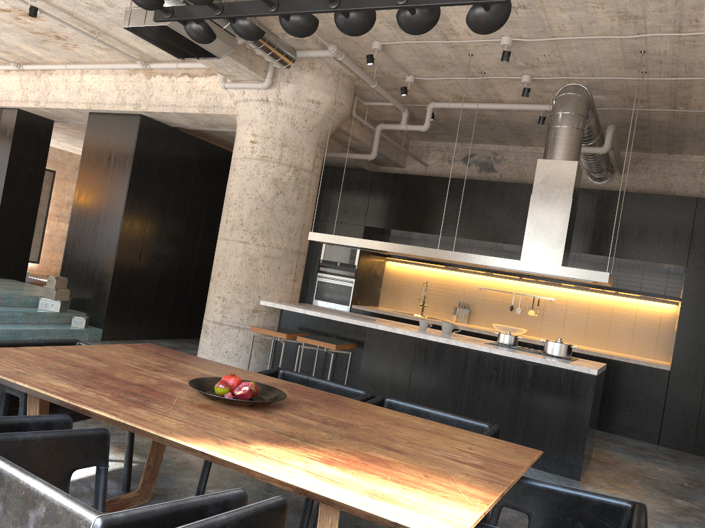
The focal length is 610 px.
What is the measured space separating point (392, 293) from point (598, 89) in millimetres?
4722

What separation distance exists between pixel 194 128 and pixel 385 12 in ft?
13.5

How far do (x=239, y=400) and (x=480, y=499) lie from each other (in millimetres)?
1058

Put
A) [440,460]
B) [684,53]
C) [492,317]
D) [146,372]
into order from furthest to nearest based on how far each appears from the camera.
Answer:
1. [492,317]
2. [684,53]
3. [146,372]
4. [440,460]

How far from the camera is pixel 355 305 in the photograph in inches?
366

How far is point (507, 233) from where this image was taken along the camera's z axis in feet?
27.4

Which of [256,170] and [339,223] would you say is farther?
[339,223]

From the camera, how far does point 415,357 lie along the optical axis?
5865 millimetres

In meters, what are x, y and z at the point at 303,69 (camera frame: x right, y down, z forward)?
(-0.53, -2.14, 6.69)

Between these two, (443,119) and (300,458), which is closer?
(300,458)

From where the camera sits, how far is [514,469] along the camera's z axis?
2335mm

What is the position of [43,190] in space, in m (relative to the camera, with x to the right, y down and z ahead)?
(-8.22, -1.97, 16.21)

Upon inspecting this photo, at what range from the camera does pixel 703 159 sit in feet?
27.1

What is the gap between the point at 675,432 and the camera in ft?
23.7

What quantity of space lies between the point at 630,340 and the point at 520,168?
2.98 m

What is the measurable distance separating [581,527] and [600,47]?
456 centimetres

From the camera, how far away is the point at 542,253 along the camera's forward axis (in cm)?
571

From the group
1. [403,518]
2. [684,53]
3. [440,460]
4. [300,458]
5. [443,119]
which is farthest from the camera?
[443,119]

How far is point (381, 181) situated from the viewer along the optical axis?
926 centimetres

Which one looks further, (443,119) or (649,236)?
(443,119)

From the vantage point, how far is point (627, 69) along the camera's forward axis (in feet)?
19.3

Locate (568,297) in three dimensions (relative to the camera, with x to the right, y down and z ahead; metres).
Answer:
(3.14, 0.49, 8.87)

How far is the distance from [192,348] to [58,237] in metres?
10.4
